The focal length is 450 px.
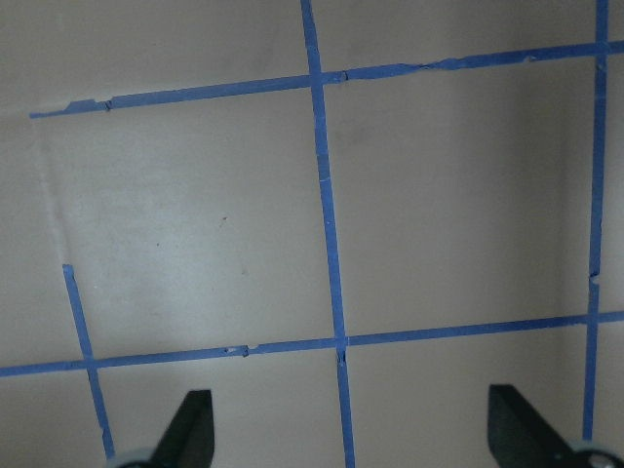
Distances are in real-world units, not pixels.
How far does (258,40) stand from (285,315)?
242 mm

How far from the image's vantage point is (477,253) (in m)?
0.41

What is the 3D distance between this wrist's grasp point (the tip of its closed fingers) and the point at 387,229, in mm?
260

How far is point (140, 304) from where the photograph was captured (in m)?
0.42

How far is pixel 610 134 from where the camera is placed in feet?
1.27

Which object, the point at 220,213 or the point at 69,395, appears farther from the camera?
the point at 69,395

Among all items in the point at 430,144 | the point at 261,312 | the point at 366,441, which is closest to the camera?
the point at 430,144

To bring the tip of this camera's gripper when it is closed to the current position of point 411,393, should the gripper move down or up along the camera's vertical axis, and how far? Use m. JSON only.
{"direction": "down", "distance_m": 0.096}

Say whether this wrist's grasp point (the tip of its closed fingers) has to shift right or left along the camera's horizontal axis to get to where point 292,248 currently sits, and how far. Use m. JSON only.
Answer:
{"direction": "left", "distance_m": 0.030}

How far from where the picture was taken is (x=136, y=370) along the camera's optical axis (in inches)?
17.23

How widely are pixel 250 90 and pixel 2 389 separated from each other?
0.38 metres

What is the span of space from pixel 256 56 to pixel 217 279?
0.20 m

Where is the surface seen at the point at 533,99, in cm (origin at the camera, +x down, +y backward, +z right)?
(-11.4, -38.2, 18.7)

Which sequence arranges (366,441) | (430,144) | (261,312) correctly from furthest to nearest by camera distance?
(366,441) → (261,312) → (430,144)

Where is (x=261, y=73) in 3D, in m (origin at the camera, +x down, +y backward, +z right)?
(-0.135, -0.379, -0.043)

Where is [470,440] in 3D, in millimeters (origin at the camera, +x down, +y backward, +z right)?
(204, -451, 157)

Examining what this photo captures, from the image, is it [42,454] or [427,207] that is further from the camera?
[42,454]

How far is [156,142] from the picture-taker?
1.284 ft

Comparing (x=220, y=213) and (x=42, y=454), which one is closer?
(x=220, y=213)

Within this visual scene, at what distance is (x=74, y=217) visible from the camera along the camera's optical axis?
0.41 meters

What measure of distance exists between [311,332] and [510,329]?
0.613 ft

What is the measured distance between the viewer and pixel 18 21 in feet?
1.22

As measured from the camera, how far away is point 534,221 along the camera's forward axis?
1.324 ft

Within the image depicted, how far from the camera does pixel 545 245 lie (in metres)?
0.41

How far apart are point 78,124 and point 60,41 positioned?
0.07m

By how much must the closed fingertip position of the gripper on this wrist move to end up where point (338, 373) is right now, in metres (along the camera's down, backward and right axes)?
(0.076, -0.276, 0.013)

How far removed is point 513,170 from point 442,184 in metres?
0.06
